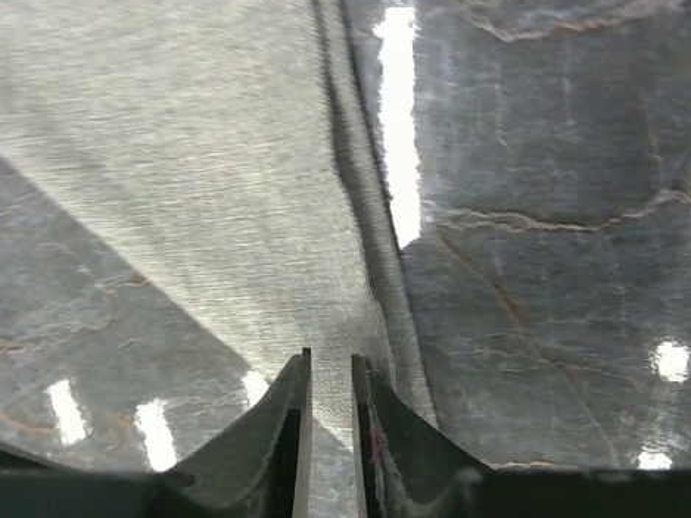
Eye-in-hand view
The front-to-back separation from the point at (666,56) back to the point at (625,346) is 2 cm.
The distance between the lens and the point at (134,364) is 21 cm.
The estimated depth of the point at (248,437) from the camera is 9 cm.
Checking the point at (40,352) against the point at (354,199), the one with less depth is the point at (354,199).
